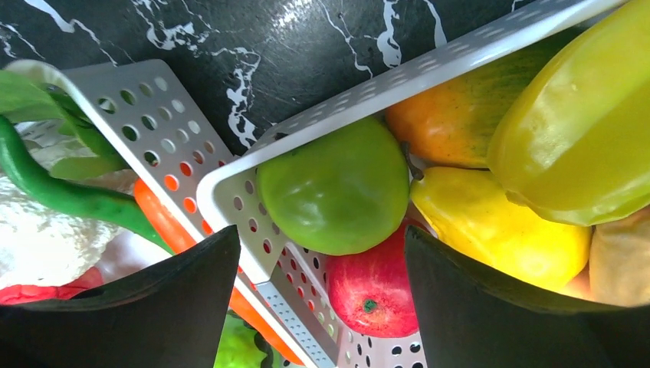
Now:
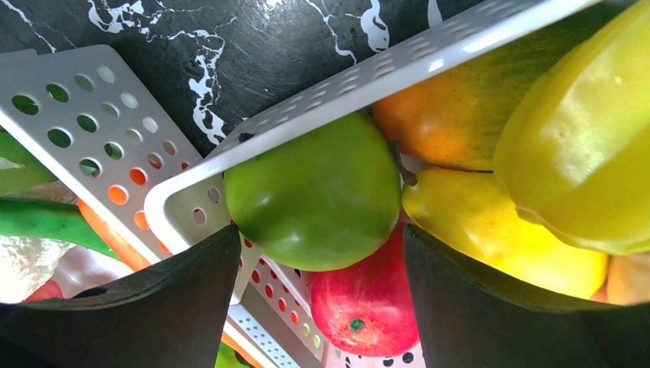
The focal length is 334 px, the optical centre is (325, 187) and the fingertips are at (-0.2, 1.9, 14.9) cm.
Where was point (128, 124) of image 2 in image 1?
[177, 125]
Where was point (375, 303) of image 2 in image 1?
[386, 285]
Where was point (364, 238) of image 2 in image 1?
[378, 226]
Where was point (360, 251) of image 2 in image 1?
[375, 237]
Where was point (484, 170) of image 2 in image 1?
[481, 167]
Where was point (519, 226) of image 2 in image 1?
[510, 213]
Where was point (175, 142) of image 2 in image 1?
[213, 143]
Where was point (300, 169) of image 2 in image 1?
[327, 161]
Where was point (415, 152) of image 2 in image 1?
[422, 152]
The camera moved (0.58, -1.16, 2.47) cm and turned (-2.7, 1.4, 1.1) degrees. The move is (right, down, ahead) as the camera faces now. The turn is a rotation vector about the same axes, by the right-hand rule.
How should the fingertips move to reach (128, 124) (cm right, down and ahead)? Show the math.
Match in image 1: (177, 125)
Lens distortion: small
With the camera's turn undone = (177, 125) rotated by (2.7, -1.4, -1.1) degrees = (164, 111)
Shift in x = 164 - 128 = 36 px
Pixels from centre = 164 - 325 = -161 px
Depth = (focal length · move right - pixels from centre · move ahead) / shift = (334 · 0.58 - (-161) · 2.47) / 36 = (193.72 - (-397.67)) / 36 = 591.39 / 36 = 16.4 cm
Right of the camera = (x - centre x) · depth / focal length = (128 - 325) · 16.4 / 334 = -9.7 cm
Down from the camera = (y - centre y) · depth / focal length = (124 - 187) · 16.4 / 334 = -3.1 cm
Offset = (right, down, depth) - fingertips = (-9.7, -3.1, 16.4) - (-0.2, 1.9, 14.9) = (-9.5, -5.0, 1.5) cm
Would closing now pinch that exact spot? no
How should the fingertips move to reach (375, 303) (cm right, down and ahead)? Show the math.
Match in image 1: (386, 285)
Lens distortion: small
With the camera's turn undone = (386, 285) rotated by (2.7, -1.4, -1.1) degrees = (379, 267)
Shift in y = 267 - 303 = -36 px
Pixels from centre = 267 - 187 = 80 px
Depth = (focal length · move down - pixels from centre · move ahead) / shift = (334 · (-1.16) - 80 · 2.47) / (-36) = (-387.44 - 197.6) / (-36) = -585.04 / (-36) = 16.3 cm
Right of the camera = (x - centre x) · depth / focal length = (375 - 325) · 16.3 / 334 = 2.4 cm
Down from the camera = (y - centre y) · depth / focal length = (303 - 187) · 16.3 / 334 = 5.7 cm
Offset = (right, down, depth) - fingertips = (2.4, 5.7, 16.3) - (-0.2, 1.9, 14.9) = (2.6, 3.8, 1.4) cm
Would closing now pinch that exact spot? no
